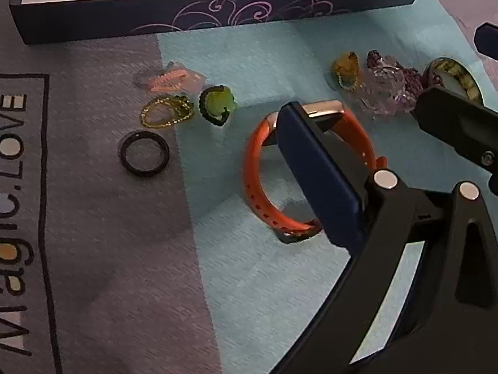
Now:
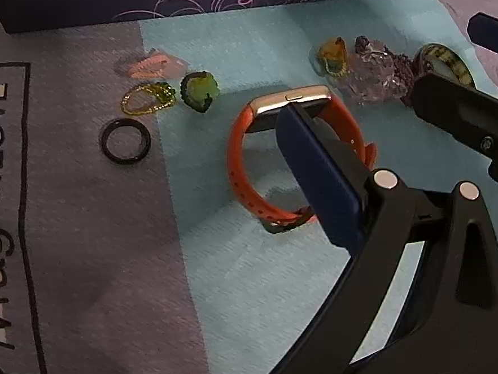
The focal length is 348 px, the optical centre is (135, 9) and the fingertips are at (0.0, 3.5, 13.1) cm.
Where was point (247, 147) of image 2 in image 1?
[263, 159]
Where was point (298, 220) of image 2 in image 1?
[311, 231]
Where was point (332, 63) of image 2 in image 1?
[345, 77]
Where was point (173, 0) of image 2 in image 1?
[191, 14]
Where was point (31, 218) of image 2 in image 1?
[51, 229]
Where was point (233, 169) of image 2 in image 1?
[249, 182]
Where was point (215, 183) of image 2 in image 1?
[232, 195]
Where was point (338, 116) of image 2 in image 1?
[350, 130]
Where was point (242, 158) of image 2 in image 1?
[258, 171]
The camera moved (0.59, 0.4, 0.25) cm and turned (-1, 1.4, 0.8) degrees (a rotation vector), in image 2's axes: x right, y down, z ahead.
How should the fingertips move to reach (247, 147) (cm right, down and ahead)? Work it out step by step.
In image 1: (263, 159)
Lens distortion: too large to triangulate
Depth ≈ 14.7 cm
Right of the camera ≈ 5.2 cm
Down from the camera ≈ 6.4 cm
From the fingertips = (right, down, depth) − fingertips = (5.2, 6.4, 14.7) − (0.0, 3.5, 13.1) = (5.2, 2.9, 1.6) cm
Is that point where the fingertips would close? no
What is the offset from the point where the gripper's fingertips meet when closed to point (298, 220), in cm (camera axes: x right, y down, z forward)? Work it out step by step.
In image 1: (311, 231)
Lens distortion: too large to triangulate
Depth ≈ 11.3 cm
Right of the camera ≈ 6.8 cm
Down from the camera ≈ 8.8 cm
From the fingertips = (right, down, depth) − fingertips = (6.8, 8.8, 11.3) − (0.0, 3.5, 13.1) = (6.8, 5.3, -1.8) cm
Is that point where the fingertips would close? no
